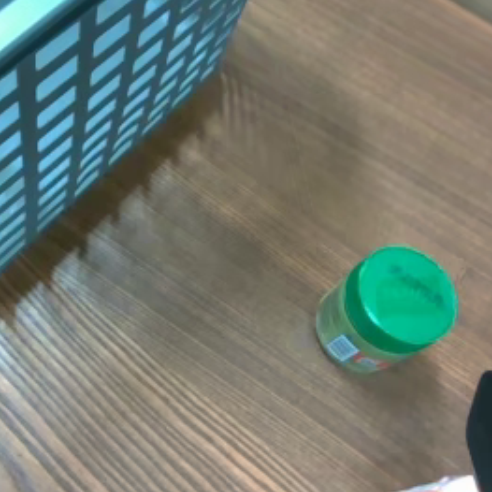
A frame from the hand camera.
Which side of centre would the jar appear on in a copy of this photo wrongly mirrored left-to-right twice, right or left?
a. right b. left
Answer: a. right
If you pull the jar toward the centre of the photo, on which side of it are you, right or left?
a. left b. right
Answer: a. left
